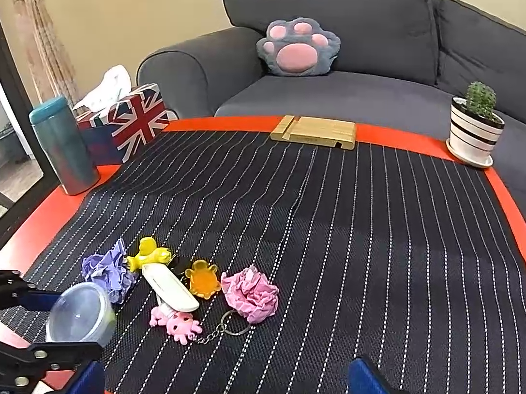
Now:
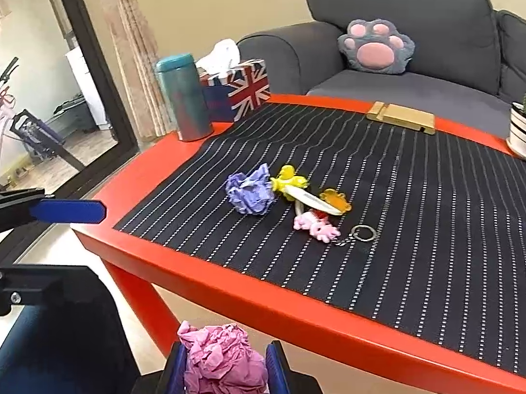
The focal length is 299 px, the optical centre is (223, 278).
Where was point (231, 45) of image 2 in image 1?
[120, 72]
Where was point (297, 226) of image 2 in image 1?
[153, 322]
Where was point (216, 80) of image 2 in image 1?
[97, 120]
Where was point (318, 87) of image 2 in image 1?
[229, 102]
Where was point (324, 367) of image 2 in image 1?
out of view
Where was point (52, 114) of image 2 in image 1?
out of view
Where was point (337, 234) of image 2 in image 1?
[198, 330]
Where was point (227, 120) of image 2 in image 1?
[115, 162]
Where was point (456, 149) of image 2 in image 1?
[381, 165]
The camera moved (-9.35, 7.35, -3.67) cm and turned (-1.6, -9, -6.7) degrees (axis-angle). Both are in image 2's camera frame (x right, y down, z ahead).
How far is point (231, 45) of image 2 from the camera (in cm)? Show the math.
In image 1: (120, 72)
Lens distortion: too large to triangulate
Depth ~ 48.9 cm
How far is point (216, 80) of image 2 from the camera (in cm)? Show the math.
In image 1: (97, 120)
Lens distortion: too large to triangulate
Depth ~ 45.0 cm
